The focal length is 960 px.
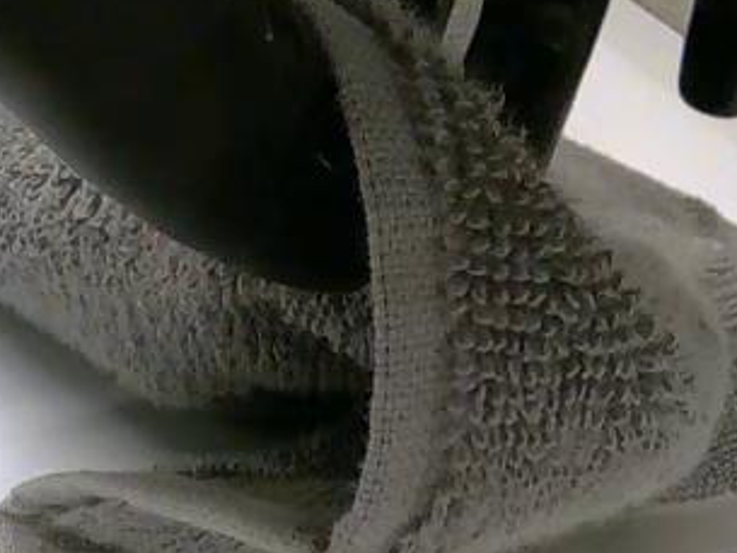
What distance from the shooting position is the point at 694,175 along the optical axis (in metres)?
0.56

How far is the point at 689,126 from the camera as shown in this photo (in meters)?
0.61

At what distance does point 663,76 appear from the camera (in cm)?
66.6

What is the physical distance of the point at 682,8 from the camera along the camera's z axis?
0.76m
